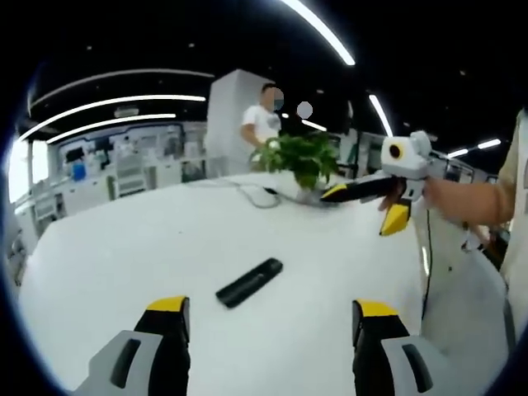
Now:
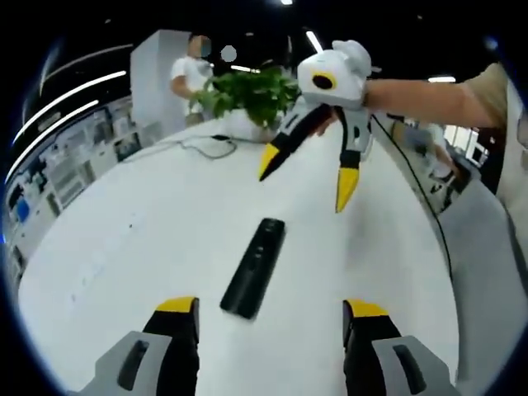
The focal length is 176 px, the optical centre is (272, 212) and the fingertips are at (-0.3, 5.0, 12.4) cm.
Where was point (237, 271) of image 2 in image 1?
[237, 280]
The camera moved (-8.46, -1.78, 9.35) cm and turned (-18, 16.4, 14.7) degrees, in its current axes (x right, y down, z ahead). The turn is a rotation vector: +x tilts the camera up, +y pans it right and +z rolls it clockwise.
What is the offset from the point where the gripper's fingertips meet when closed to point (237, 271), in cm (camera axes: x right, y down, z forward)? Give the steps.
Match in image 1: (237, 280)
Lens distortion: small
Without the rotation = (237, 280) rotated by (18, -16.4, -14.7) degrees = (198, 238)
Disparity in x = 198 - 237 = -39 px
Pixels from centre = 198 - 272 = -74 px
Depth = (focal length * move right - pixels from centre * move ahead) / disparity = (176 * (-8.46) - (-74) * 9.35) / (-39) = (-1488.96 - (-691.9)) / (-39) = -797.06 / (-39) = 20.4 cm
Right of the camera ≈ -4.3 cm
Down from the camera ≈ 7.2 cm
From the fingertips = (right, down, depth) - fingertips = (-4.3, 7.2, 20.4) - (-0.3, 5.0, 12.4) = (-4.0, 2.2, 8.0) cm
Between the fingers? no
